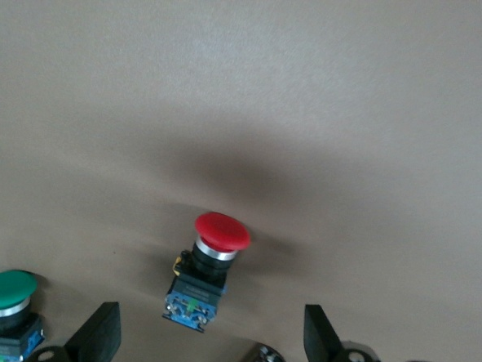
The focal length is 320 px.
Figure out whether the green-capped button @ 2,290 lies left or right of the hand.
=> The green-capped button @ 2,290? left.
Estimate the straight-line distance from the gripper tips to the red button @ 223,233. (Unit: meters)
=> Around 0.058 meters, I'd say.
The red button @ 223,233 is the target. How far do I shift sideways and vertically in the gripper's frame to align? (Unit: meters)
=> It's 0.003 meters to the right and 0.031 meters up.
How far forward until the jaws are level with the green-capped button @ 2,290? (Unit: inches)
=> 2.5 inches from the fingertips.
